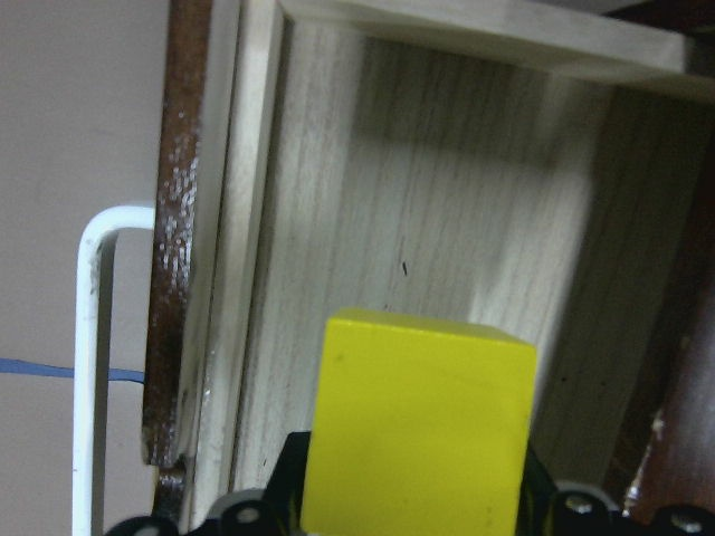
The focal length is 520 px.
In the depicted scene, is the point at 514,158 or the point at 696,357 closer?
the point at 696,357

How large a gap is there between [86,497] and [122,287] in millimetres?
168

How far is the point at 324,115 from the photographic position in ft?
0.606

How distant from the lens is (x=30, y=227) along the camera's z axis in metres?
0.315

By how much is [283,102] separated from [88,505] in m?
0.166

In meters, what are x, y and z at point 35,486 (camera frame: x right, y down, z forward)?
(-0.243, 0.161, 0.380)

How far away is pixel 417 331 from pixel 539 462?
0.157 feet

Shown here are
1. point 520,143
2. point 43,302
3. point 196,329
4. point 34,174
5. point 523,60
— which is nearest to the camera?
point 196,329

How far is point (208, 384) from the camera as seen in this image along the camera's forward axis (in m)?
0.174

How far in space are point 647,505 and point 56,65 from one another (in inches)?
13.28

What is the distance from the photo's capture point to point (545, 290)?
0.711 feet

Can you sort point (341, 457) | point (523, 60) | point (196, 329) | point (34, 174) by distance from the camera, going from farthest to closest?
1. point (34, 174)
2. point (523, 60)
3. point (196, 329)
4. point (341, 457)

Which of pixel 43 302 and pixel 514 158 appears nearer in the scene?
pixel 514 158

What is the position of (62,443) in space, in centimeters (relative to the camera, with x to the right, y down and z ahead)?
(-21.7, 12.6, 37.1)

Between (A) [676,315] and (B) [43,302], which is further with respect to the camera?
(B) [43,302]

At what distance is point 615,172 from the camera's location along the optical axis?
0.202 m

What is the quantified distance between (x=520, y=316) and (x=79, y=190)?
26.2 centimetres

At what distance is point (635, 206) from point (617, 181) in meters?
0.014

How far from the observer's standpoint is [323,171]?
19.1 cm

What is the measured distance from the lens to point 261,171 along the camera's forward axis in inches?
6.70

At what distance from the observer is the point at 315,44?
0.177 metres

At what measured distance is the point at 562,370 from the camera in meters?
0.230

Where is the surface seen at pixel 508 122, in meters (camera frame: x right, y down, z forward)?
(0.052, -0.053, 0.192)
